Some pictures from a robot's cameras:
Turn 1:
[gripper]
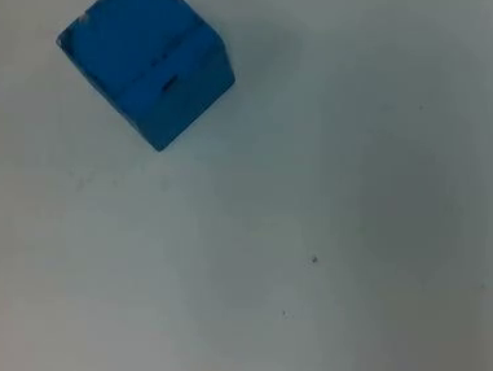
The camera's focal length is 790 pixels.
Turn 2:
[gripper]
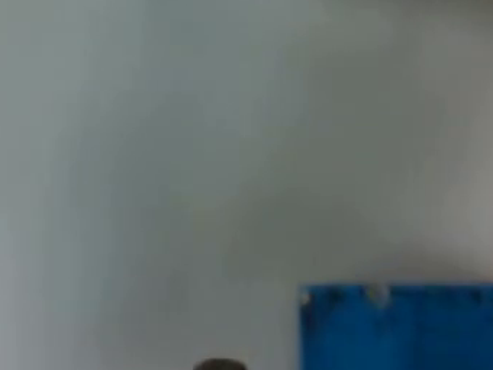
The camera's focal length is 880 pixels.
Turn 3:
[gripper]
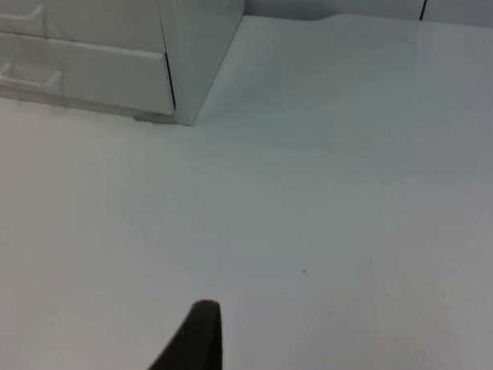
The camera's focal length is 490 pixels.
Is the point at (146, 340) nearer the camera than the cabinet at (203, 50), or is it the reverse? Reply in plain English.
The point at (146, 340) sits closer.

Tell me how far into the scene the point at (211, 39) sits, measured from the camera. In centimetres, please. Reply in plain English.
Somewhere near 59.5 cm.

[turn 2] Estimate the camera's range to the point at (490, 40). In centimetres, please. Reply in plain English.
Roughly 24.4 cm.

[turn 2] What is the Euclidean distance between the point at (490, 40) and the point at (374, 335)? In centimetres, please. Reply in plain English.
Roughly 10.5 cm in a straight line.

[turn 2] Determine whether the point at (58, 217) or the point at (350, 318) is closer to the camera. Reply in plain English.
It looks like the point at (350, 318) is nearer.

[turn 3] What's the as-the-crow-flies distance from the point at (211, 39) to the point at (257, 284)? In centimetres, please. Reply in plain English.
31.2 cm

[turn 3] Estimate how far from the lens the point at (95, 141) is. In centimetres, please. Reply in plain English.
The camera is 55.8 cm from the point at (95, 141).

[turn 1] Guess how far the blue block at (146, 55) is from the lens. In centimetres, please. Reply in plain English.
The depth is 32.1 cm.

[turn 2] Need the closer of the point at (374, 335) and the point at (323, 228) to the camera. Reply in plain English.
The nearer one is the point at (374, 335).

